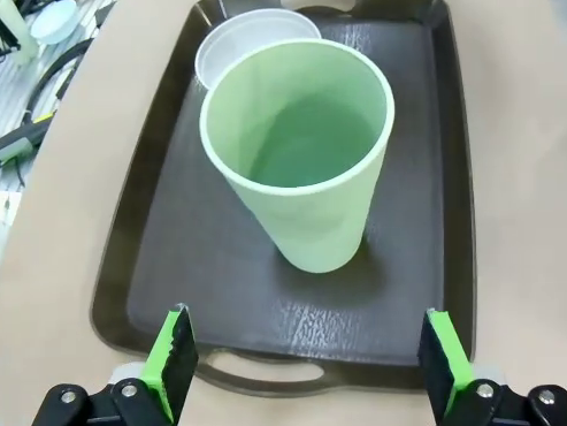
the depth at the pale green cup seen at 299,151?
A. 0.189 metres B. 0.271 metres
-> B.
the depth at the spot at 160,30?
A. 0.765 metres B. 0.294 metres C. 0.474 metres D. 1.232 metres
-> C.
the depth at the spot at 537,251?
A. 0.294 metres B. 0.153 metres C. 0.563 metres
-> A.
